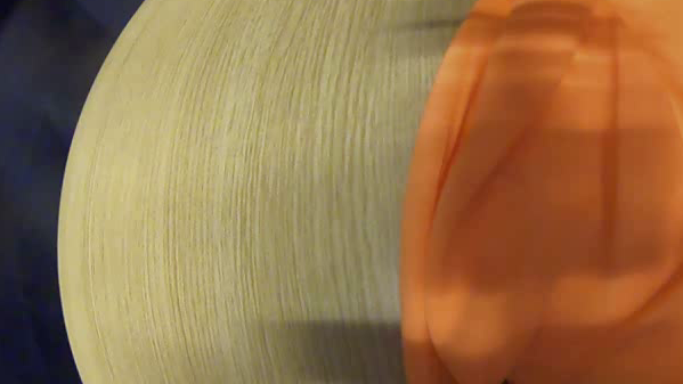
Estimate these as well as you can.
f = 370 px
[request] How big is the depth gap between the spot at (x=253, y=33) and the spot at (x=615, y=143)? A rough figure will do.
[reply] Around 0.10m
